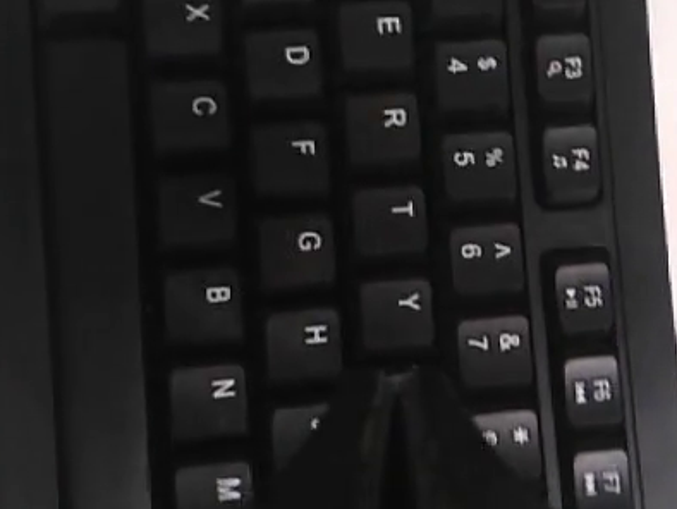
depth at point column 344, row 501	0.08 m.
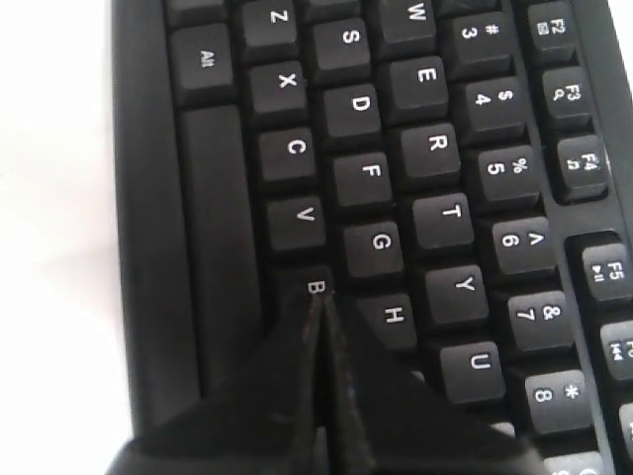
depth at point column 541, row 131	0.13 m.
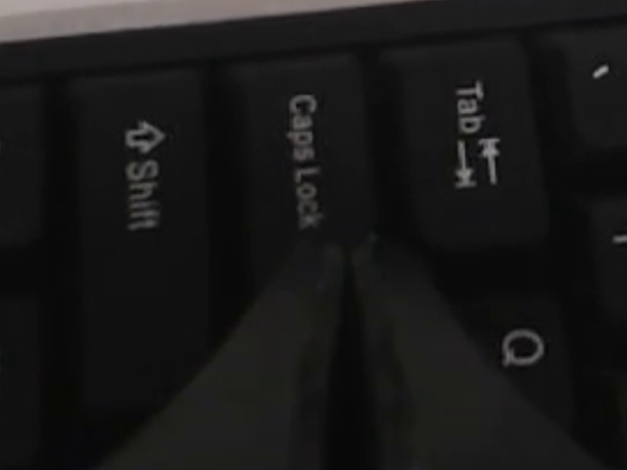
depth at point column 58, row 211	0.13 m.
